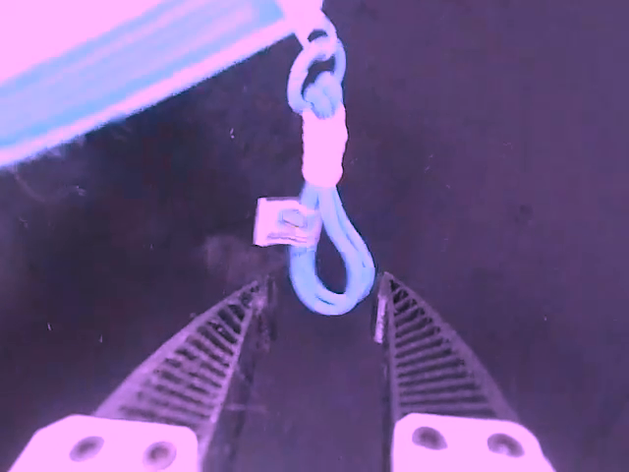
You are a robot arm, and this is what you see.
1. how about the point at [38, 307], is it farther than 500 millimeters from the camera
Nope.
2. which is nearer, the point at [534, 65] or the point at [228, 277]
The point at [228, 277].
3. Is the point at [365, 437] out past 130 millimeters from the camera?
Yep.
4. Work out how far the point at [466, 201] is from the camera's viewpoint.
Approximately 284 millimeters.
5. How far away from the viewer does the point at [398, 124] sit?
Approximately 285 millimeters.
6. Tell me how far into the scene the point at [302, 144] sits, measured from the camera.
Approximately 275 millimeters.
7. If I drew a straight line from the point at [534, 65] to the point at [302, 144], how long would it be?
Approximately 169 millimeters.
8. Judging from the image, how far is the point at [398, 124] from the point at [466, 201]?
Approximately 65 millimeters.
